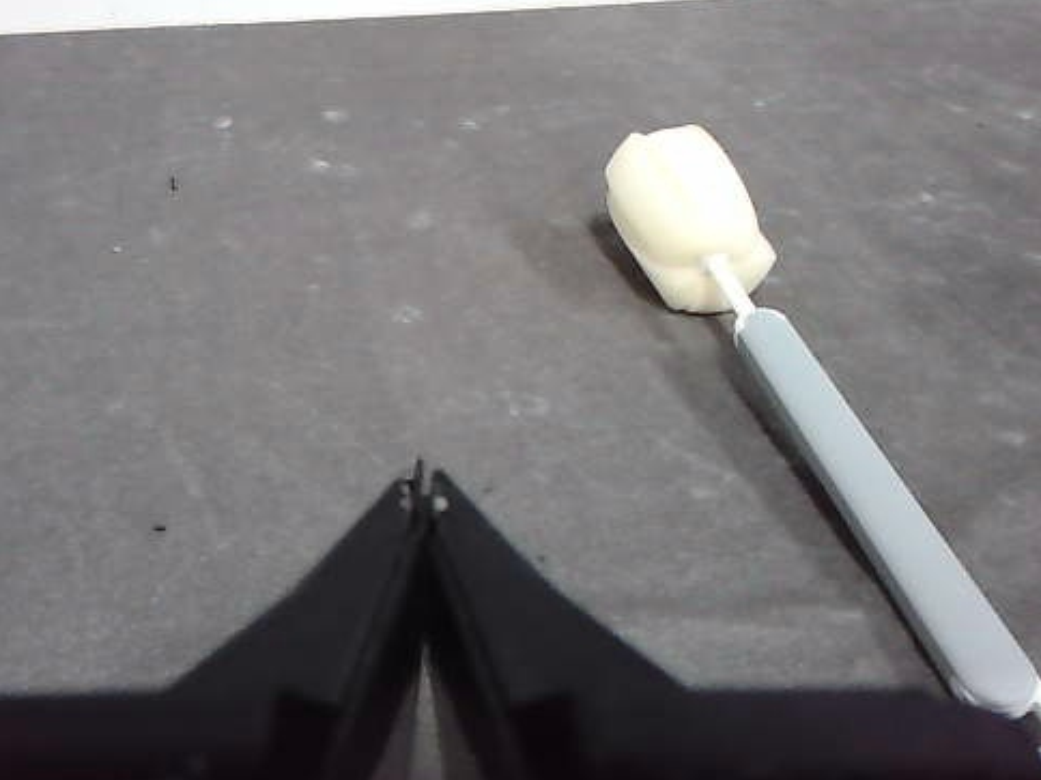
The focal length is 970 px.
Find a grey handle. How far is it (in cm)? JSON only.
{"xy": [949, 611], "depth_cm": 25.2}
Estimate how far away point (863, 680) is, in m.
0.249
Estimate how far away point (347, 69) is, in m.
0.645
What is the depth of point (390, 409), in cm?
34.1
